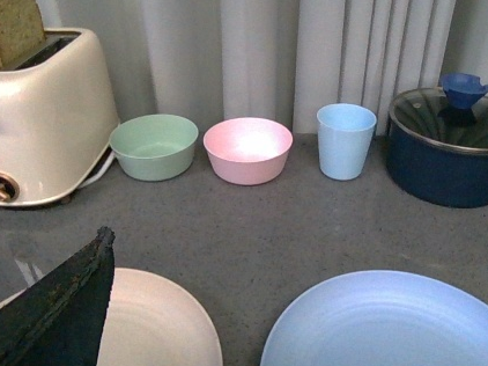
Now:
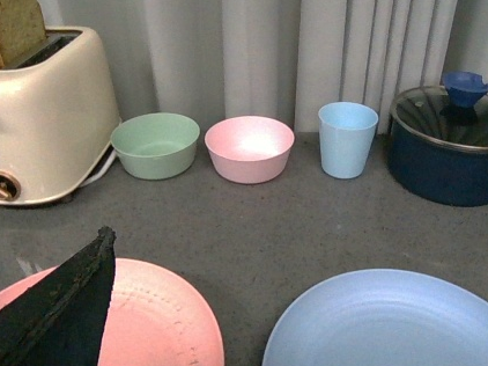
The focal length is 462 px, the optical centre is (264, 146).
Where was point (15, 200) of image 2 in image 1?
[13, 202]
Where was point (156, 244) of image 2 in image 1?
[155, 246]
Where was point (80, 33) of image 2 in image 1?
[79, 34]
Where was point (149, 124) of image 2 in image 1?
[148, 125]
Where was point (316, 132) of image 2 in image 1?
[314, 134]
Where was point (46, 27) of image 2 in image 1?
[45, 28]
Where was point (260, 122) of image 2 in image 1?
[259, 123]
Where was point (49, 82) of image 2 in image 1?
[47, 84]
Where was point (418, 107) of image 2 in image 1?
[416, 108]
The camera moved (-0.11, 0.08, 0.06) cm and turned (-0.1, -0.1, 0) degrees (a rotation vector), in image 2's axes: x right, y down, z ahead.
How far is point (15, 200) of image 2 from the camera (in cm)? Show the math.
Match in image 1: (13, 202)
Lens distortion: small
Corrected for the turn = (13, 202) rotated by (0.1, 0.1, 0) degrees = (14, 201)
Shift in x = 14 - 15 = -1 px, too small to triangulate
Estimated depth: about 51.7 cm
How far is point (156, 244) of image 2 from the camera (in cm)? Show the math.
Match in image 1: (155, 246)
Lens distortion: small
Corrected for the turn = (155, 246) rotated by (0.1, 0.1, 0) degrees = (156, 245)
Shift in y = 245 - 244 = 1 px, too small to triangulate
Estimated depth: about 49.4 cm
